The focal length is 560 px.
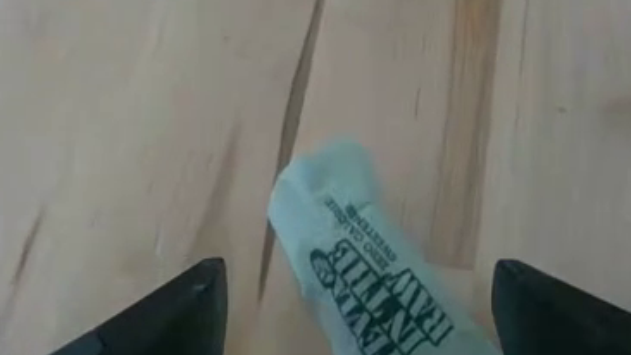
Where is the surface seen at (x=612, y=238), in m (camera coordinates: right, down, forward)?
(0.063, 0.013, 0.118)

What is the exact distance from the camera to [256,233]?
12.3cm

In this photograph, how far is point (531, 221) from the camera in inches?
4.72

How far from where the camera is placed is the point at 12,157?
13.3 centimetres

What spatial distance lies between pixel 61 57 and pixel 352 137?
77mm

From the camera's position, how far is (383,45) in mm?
136

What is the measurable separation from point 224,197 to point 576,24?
0.093m

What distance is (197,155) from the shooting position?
0.427 feet

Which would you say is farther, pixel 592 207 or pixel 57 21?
pixel 57 21

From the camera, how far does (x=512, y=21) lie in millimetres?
136

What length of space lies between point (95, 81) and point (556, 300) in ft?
0.374

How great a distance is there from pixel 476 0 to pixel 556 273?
0.223 ft

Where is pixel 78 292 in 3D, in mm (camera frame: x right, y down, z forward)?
(-52, 25, 121)

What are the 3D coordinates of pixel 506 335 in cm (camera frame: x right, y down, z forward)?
(3.4, 2.8, 10.0)

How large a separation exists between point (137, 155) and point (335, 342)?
0.206 feet

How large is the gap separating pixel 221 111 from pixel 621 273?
0.311 ft

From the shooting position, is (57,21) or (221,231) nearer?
(221,231)

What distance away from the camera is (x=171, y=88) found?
136 millimetres

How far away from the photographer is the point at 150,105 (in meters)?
0.135

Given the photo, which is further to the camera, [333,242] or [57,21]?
[57,21]

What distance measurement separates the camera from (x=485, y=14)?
0.137 metres
